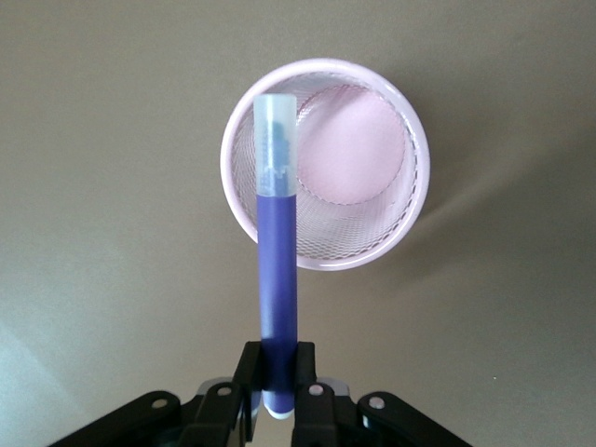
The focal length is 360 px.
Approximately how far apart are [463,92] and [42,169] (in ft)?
1.095

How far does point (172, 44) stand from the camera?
0.808ft

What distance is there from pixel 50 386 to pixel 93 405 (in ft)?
0.182

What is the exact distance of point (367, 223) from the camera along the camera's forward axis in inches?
7.91

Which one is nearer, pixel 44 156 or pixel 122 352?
pixel 44 156

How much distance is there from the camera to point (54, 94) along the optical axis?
28.0 centimetres

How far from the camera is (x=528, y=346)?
25.7 centimetres

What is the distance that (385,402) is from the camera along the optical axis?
0.108 meters

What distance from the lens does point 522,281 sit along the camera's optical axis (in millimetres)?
243

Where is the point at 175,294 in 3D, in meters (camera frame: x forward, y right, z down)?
(0.318, -0.111, 0.059)

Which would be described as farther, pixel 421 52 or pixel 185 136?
pixel 185 136

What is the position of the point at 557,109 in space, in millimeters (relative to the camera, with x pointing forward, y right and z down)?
(206, 148, -68)

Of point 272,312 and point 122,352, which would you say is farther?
point 122,352

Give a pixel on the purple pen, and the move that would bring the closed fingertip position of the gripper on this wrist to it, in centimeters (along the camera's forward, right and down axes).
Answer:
[277, 271], offset (-2.3, 0.1, -4.5)

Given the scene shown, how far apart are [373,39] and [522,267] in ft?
0.580

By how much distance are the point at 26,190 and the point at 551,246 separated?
0.418m

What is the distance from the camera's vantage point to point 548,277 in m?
0.238

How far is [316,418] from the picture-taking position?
9.9 centimetres
